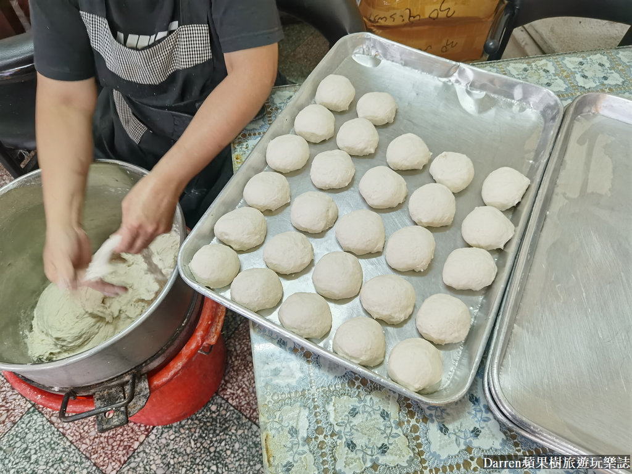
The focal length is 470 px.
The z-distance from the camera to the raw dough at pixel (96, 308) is 74.8 cm.
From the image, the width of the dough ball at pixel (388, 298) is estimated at 7.6 cm.
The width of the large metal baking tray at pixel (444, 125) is 47.0 cm.
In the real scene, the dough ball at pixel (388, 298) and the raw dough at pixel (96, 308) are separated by 46.4 cm, point to point.
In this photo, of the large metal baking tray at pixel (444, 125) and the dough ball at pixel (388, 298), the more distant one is the large metal baking tray.
